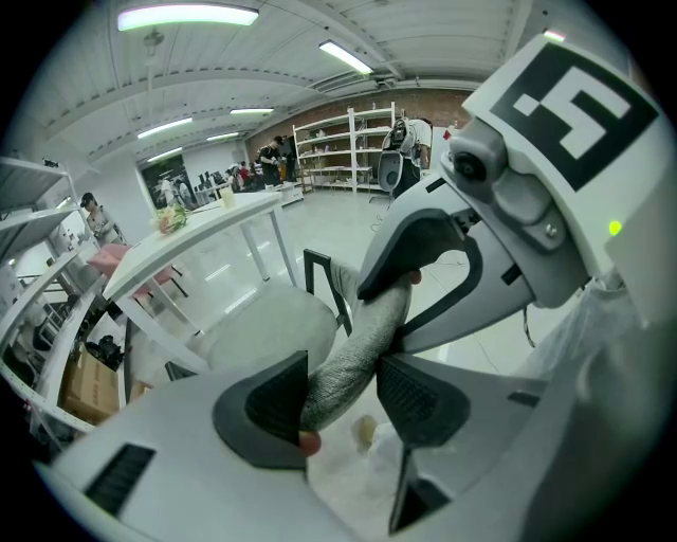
Input: Distance from the backrest seen at x=357, y=355 to the spot at x=334, y=232? Answer in a sentence.
Output: A string stretched from the spot at x=334, y=232 to the backrest seen at x=357, y=355 would measure 205.3 centimetres.
Input: In the actual world, the spot at x=253, y=216 is how far from the spot at x=396, y=411? Answer in a sentence.
Output: The direct distance between the spot at x=253, y=216 and the spot at x=396, y=411 works out to 75.7 centimetres.
Input: In terms of depth, which comes first from the camera: the spot at x=325, y=138 or the spot at x=374, y=240? Answer in a sentence.
Output: Between the spot at x=325, y=138 and the spot at x=374, y=240, the one that comes first in depth is the spot at x=374, y=240.
